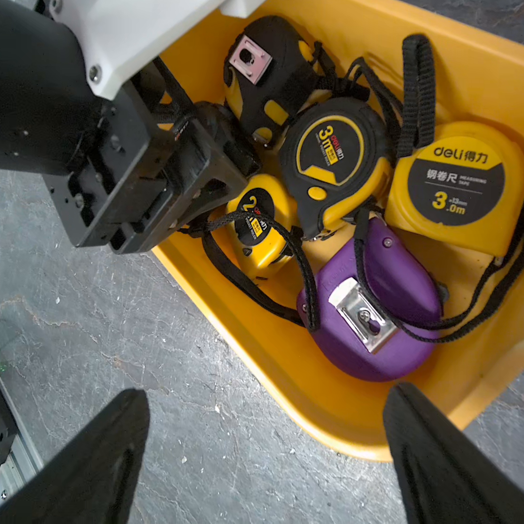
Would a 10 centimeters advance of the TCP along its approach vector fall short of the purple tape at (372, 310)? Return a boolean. False
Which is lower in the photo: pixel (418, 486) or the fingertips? Pixel (418, 486)
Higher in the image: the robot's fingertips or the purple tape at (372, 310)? The purple tape at (372, 310)
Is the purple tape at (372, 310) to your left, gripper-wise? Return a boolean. False
